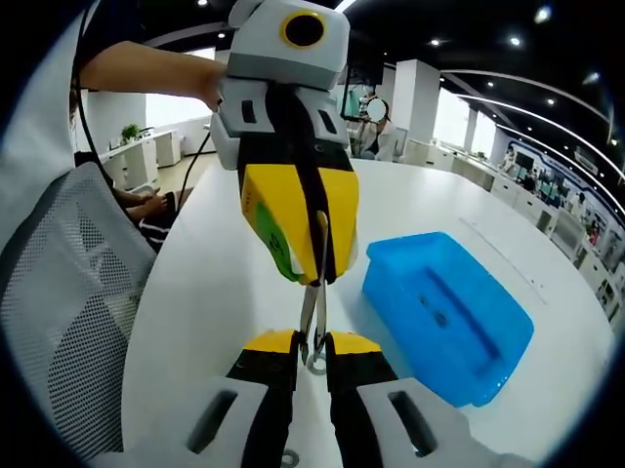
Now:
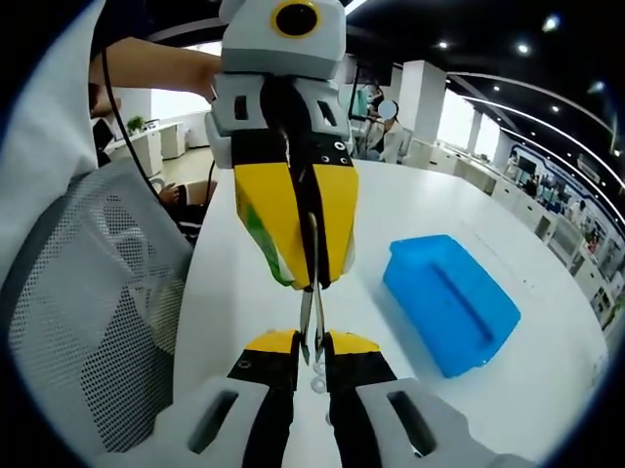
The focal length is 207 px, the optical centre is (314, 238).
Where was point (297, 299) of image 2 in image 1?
[254, 313]
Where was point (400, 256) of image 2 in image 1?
[383, 260]
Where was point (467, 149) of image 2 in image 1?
[463, 147]
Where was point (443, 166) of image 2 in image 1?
[441, 165]
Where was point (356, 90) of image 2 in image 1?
[348, 90]
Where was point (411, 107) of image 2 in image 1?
[405, 107]
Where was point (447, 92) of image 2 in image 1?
[442, 90]
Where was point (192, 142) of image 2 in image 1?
[188, 150]
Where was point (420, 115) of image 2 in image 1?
[415, 114]
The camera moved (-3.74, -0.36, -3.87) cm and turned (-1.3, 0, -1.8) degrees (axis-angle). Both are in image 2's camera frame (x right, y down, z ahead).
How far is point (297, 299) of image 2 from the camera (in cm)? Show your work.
In image 1: (254, 313)
Lens distortion: too large to triangulate
Depth ≈ 21.0 cm
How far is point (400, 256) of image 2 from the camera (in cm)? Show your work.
In image 1: (383, 260)
Lens distortion: too large to triangulate
Depth ≈ 20.7 cm
